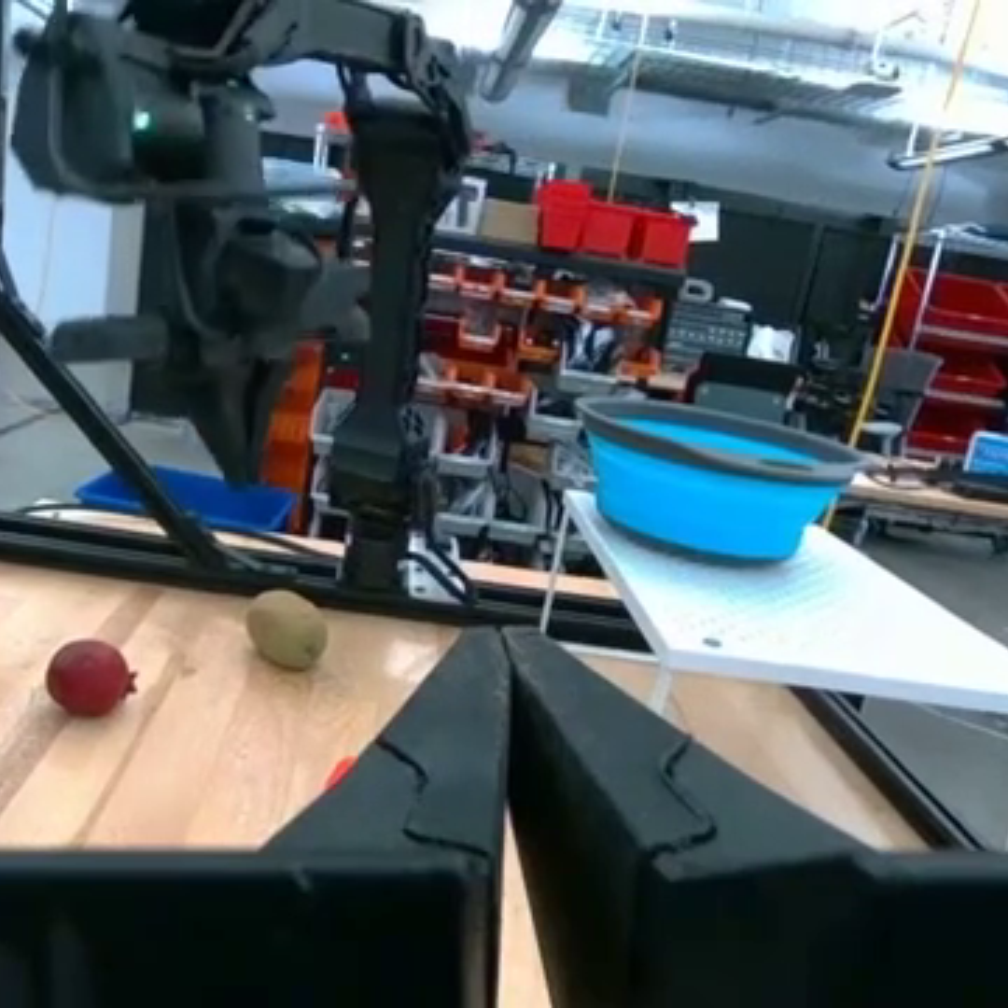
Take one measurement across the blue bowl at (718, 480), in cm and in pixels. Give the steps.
True span ≈ 14.7 cm
Edges: (594, 459), (824, 509)
Span in the image = √((824 - 594)² + (509 - 459)²) = 235 px
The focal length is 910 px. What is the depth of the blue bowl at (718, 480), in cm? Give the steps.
Depth = focal length × true span / span in the image = 910 × 14.7 / 235 = 56.9 cm
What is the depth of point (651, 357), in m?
2.364
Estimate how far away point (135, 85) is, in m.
0.389
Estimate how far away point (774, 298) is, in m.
4.282
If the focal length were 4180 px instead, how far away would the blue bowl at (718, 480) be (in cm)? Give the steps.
Depth = focal length × true span / span in the image = 4180 × 14.7 / 235 = 261.5 cm
